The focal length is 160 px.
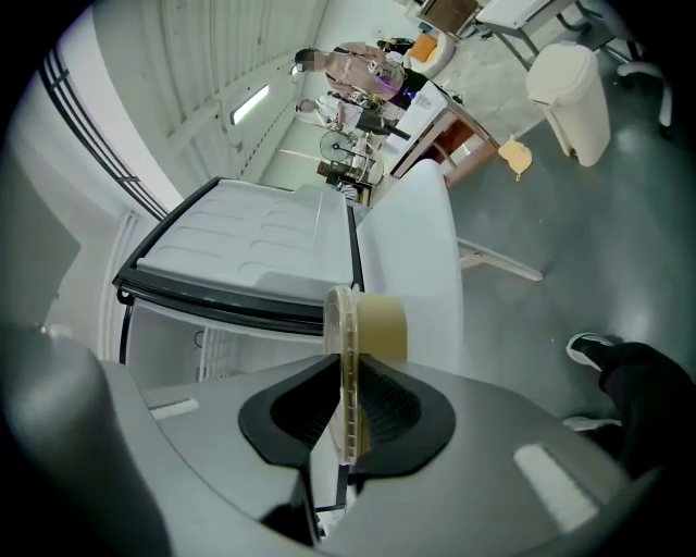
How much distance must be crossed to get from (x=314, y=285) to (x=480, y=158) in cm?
160.7

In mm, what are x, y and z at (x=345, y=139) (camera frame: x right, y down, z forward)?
(-140, -3601, 3637)

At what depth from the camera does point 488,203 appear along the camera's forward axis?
89.2cm

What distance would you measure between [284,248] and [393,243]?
0.713ft

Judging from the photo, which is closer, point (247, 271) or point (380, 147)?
point (247, 271)

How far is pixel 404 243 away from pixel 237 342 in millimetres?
489

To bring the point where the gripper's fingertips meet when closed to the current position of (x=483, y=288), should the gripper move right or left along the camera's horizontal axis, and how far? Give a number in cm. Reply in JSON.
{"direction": "right", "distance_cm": 80.5}

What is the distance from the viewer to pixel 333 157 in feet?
11.777

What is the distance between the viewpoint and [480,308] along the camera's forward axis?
81.9 cm

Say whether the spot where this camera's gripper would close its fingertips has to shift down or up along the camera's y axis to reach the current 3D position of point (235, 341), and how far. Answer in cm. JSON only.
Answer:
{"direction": "down", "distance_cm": 13.0}

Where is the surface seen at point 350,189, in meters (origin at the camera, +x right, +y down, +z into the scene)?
(0.004, -1.971, 3.536)

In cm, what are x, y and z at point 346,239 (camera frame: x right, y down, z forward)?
(-0.9, -8.0, 36.7)

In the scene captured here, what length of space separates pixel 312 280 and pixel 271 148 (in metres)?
4.925

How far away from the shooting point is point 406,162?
97.8 centimetres

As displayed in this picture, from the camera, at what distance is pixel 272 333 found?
247mm

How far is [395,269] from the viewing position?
29.9 cm

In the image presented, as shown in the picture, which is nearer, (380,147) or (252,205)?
(252,205)

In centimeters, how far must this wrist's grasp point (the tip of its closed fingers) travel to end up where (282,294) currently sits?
15.3

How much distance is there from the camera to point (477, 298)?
2.780ft

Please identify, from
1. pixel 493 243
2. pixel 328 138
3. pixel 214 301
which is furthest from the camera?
pixel 328 138

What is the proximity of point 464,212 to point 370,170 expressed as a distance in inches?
127.31

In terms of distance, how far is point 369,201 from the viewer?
3661 mm

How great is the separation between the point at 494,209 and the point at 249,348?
1482 mm

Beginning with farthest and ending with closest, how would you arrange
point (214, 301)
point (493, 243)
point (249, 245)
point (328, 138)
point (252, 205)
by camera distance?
point (328, 138) → point (493, 243) → point (252, 205) → point (249, 245) → point (214, 301)

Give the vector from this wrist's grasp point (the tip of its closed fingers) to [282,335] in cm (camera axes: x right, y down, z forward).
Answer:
(-10.7, 4.8, 14.6)

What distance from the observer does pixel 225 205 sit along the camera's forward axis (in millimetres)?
321

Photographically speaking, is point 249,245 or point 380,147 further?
point 380,147
